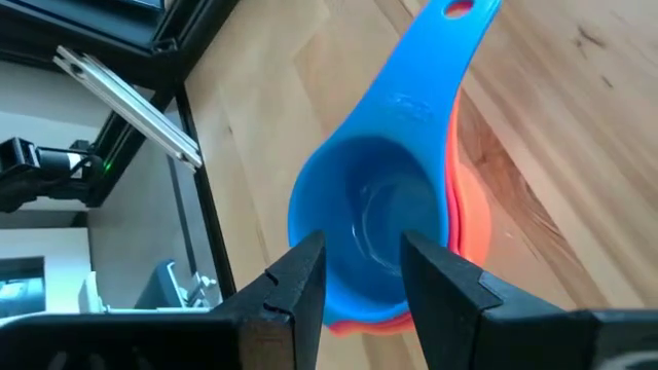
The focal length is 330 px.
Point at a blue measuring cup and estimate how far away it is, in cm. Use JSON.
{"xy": [375, 220], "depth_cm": 15.3}
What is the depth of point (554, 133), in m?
0.144
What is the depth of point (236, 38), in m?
0.308
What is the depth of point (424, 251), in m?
0.087
